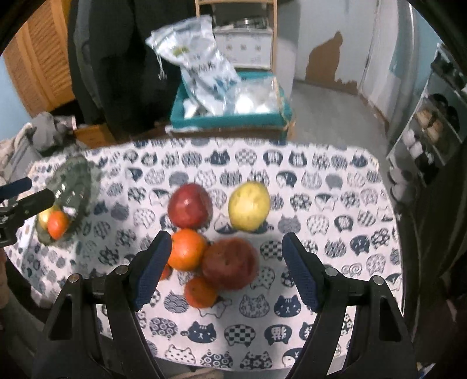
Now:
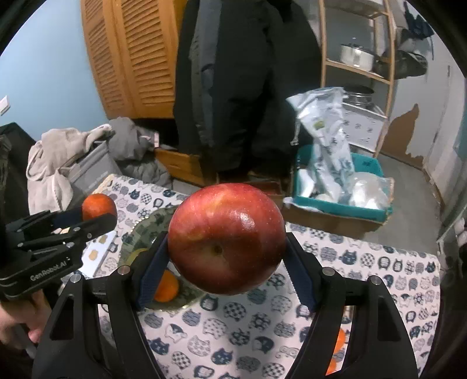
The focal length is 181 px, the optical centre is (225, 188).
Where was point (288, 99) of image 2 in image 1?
[146, 40]
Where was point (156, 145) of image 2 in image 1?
[74, 127]
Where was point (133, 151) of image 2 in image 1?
[53, 138]
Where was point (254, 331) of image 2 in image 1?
[123, 249]
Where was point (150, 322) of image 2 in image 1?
[59, 264]
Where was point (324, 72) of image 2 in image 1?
[198, 11]
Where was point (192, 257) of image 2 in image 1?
moved
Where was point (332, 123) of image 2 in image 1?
[204, 49]
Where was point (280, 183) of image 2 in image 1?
hidden
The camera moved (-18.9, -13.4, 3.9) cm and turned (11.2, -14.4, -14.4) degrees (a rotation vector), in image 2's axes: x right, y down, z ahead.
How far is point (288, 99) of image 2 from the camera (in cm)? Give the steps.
Match in image 1: (146, 40)
Lens distortion: too large to triangulate
Depth ≈ 41.7 cm
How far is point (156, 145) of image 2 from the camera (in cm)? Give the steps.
Match in image 1: (74, 127)
Lens distortion: too large to triangulate
Depth ≈ 98.9 cm
